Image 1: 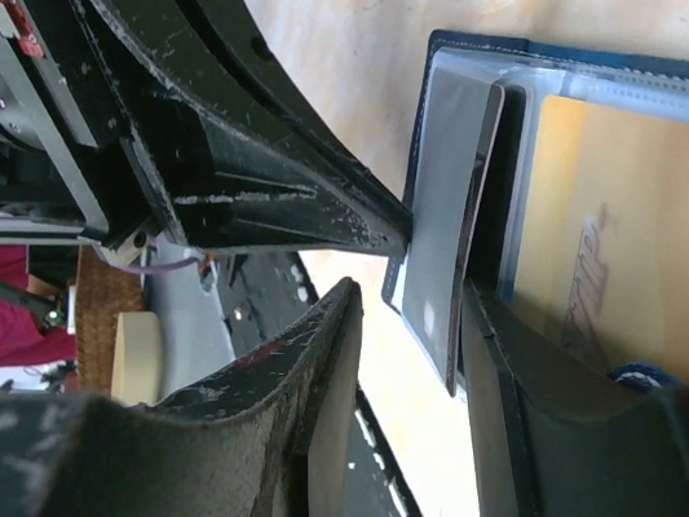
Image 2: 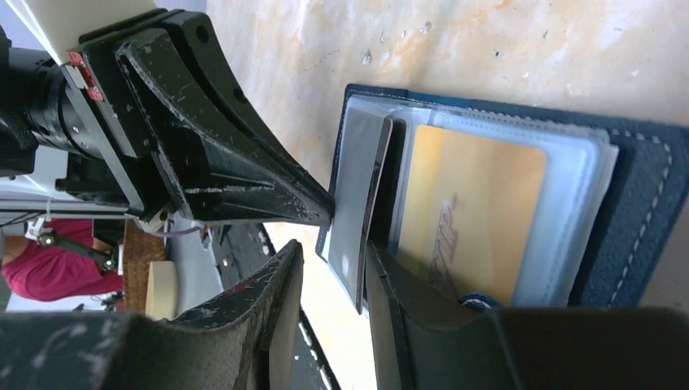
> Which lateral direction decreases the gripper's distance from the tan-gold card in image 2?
right
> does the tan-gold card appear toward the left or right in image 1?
right
